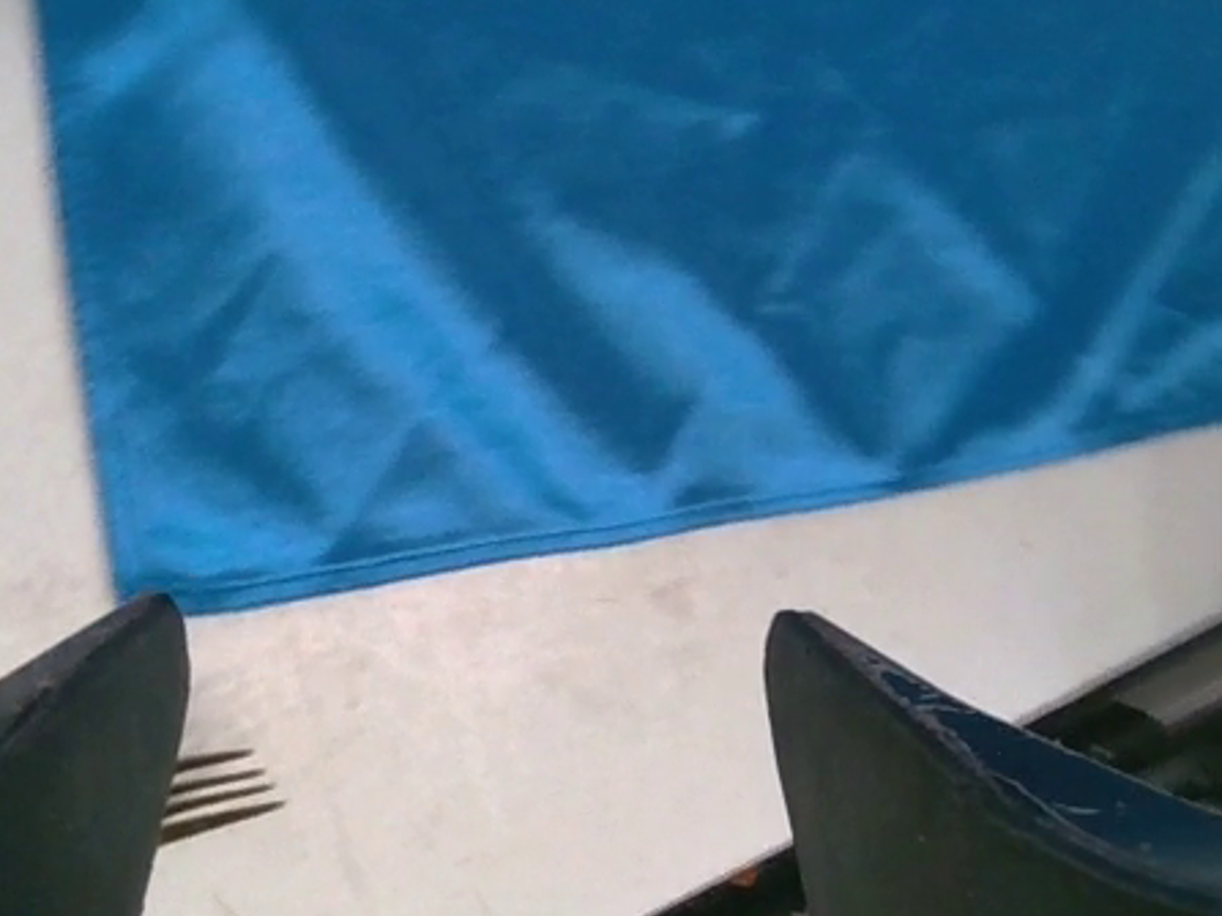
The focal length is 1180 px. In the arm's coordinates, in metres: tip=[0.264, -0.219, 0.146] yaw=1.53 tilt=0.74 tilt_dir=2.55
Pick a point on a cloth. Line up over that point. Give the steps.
Cloth: at (701, 179)
Where the gripper would land: (209, 430)
Offset right in the image ≈ 0.133 m
Offset up in the image ≈ 0.054 m
Image right, in the arm's axes = (cos(yaw), sin(yaw)) = (cos(1.53), sin(1.53)) = (0.041, 0.999)
Image up, in the arm's axes = (-sin(yaw), cos(yaw)) = (-0.999, 0.041)
Move = offset right * image right + offset up * image up = 0.133 * (0.041, 0.999) + 0.054 * (-0.999, 0.041) = (-0.048, 0.135) m
Goal = tip + move = (0.264, -0.219) + (-0.048, 0.135) = (0.216, -0.084) m
Distance to move = sqrt((-0.048)^2 + 0.135^2) = 0.143 m
Lined up to begin with (within 0.02 m)? 0.143 >= 0.02, so no
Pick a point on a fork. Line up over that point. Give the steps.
Fork: at (220, 794)
Where the gripper would land: (209, 430)
Offset right in the image ≈ -0.004 m
Offset up in the image ≈ -0.094 m
Image right, in the arm's axes = (cos(yaw), sin(yaw)) = (cos(1.53), sin(1.53)) = (0.041, 0.999)
Image up, in the arm's axes = (-sin(yaw), cos(yaw)) = (-0.999, 0.041)
Move = offset right * image right + offset up * image up = -0.004 * (0.041, 0.999) + (-0.094) * (-0.999, 0.041) = (0.094, -0.008) m
Goal = tip + move = (0.264, -0.219) + (0.094, -0.008) = (0.358, -0.227) m
Distance to move = sqrt(0.094^2 + (-0.008)^2) = 0.094 m
Lined up to begin with (within 0.02 m)? 0.094 >= 0.02, so no
